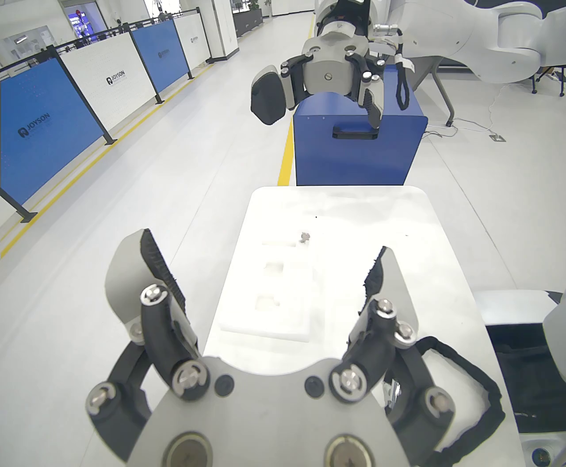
Give me the range from the camera to the point at x=342, y=231. Answer in feet. -> 2.1
What depth does the camera see the recesses at x=265, y=302 at? Answer in feet. -> 1.6
Find the depth of the point at x=235, y=13. Answer in feet. -> 16.9
Between the point at x=61, y=136 and the point at x=135, y=47, how much farther out is the latter? Answer in feet. -> 2.5
Which lies at a shorter distance from the camera: the point at x=101, y=281 or the point at x=241, y=105? -> point at x=101, y=281
Depth reading at the point at x=330, y=37? Answer in feet. -> 0.7
